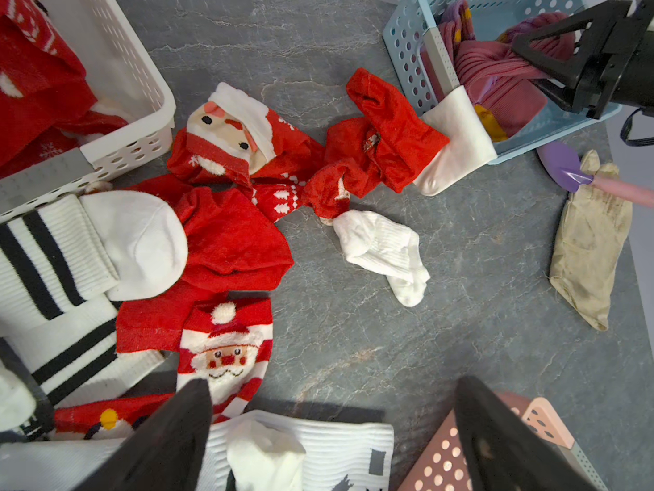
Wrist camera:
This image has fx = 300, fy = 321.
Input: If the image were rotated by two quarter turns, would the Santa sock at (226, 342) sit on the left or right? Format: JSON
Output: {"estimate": "right"}
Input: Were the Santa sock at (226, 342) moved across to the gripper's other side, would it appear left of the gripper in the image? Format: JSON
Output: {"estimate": "no"}
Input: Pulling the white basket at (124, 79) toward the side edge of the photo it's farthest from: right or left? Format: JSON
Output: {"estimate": "right"}
